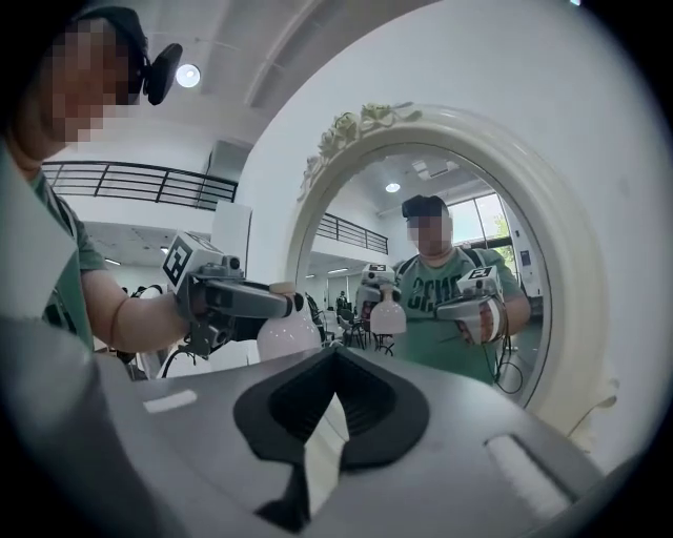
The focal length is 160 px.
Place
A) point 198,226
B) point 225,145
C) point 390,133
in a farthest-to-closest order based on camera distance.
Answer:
point 225,145 → point 198,226 → point 390,133

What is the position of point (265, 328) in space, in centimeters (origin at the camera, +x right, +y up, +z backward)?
(-7.9, -6.7, -15.9)

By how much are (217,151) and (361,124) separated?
5232 mm

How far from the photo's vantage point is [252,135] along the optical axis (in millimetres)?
3308

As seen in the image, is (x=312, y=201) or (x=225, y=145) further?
(x=225, y=145)

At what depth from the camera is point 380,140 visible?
0.200m

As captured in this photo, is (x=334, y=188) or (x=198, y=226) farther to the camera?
(x=198, y=226)

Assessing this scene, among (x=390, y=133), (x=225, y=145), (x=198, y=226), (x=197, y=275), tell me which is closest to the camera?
(x=197, y=275)

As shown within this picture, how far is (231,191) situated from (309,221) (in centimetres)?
403.7

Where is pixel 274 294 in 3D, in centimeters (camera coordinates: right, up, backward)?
(-6.4, -2.8, -15.4)

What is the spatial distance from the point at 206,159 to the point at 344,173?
196.14 inches

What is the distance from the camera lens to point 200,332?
146mm

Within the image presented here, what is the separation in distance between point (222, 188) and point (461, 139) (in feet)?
14.126

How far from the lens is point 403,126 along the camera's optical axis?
0.539 feet

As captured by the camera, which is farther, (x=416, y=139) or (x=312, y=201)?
(x=312, y=201)

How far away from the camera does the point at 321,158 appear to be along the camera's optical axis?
0.265 m

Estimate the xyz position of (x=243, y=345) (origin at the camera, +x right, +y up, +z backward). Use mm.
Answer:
(-590, -485, -847)

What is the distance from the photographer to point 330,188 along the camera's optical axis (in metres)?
0.295

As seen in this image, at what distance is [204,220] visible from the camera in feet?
8.084

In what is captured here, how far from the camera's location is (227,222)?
89.1 cm

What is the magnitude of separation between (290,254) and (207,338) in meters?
0.237

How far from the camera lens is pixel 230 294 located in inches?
5.48
